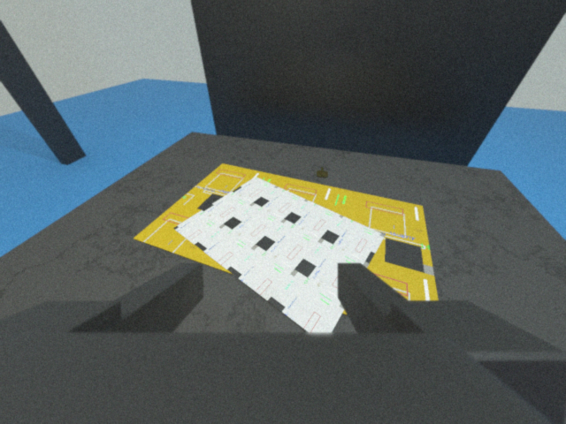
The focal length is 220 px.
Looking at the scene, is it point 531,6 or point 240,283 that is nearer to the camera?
point 240,283

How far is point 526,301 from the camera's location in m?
0.288

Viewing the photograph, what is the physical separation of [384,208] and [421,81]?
431 millimetres

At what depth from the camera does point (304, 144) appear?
800 millimetres

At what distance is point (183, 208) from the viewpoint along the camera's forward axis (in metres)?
0.419

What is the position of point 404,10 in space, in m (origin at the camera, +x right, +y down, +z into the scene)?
(0.289, -0.481, 0.521)

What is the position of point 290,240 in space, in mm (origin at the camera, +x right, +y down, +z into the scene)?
(12, 47, 360)

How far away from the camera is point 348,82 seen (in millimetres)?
642

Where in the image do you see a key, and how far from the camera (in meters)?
(322, 173), 0.518 meters

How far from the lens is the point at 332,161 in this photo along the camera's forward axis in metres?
0.570

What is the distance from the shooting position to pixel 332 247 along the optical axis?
350 mm

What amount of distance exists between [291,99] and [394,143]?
36.8cm

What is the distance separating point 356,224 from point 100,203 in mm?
493

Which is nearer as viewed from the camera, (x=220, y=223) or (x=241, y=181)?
(x=220, y=223)

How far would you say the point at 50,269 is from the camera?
0.316 metres

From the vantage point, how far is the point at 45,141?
190.7 centimetres

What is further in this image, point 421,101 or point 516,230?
point 421,101

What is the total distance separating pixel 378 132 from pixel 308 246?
0.546m
